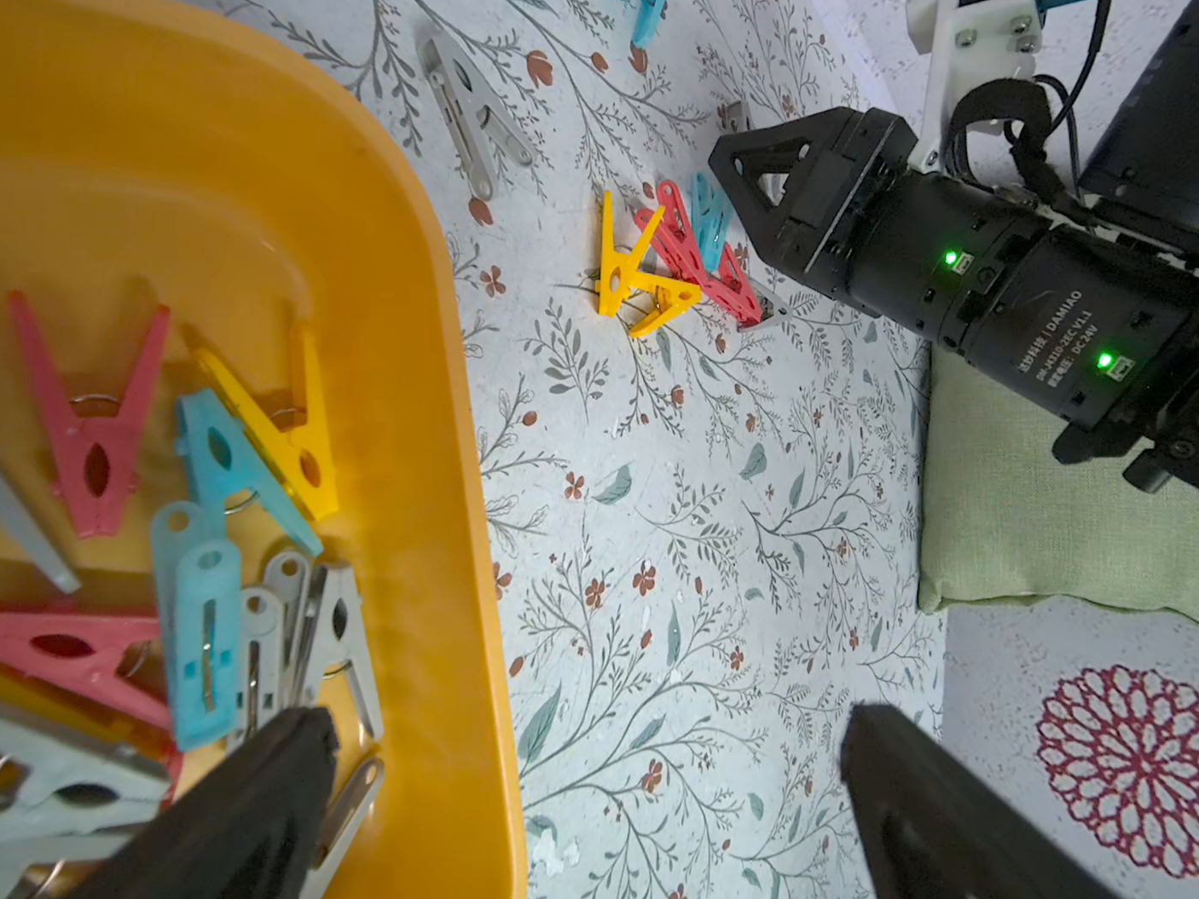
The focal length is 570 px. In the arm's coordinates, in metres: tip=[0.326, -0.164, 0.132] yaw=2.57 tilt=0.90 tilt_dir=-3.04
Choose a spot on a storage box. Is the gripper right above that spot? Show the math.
Storage box: at (446, 438)
Going straight down, the gripper lands at: (343, 600)
Offset right in the picture ≈ 0.009 m
Offset up in the picture ≈ 0.046 m
Picture right, in the arm's axes = (cos(yaw), sin(yaw)) = (cos(2.57), sin(2.57)) = (-0.841, 0.541)
Picture up, in the arm's axes = (-sin(yaw), cos(yaw)) = (-0.541, -0.841)
Move = offset right × picture right + offset up × picture up = 0.009 × (-0.841, 0.541) + 0.046 × (-0.541, -0.841) = (-0.032, -0.034) m
New position = tip + move = (0.326, -0.164) + (-0.032, -0.034) = (0.294, -0.198) m
Distance to move = √((-0.032)² + (-0.034)²) = 0.047 m
Lined up (within 0.02 m)? 0.047 ≥ 0.02, so no
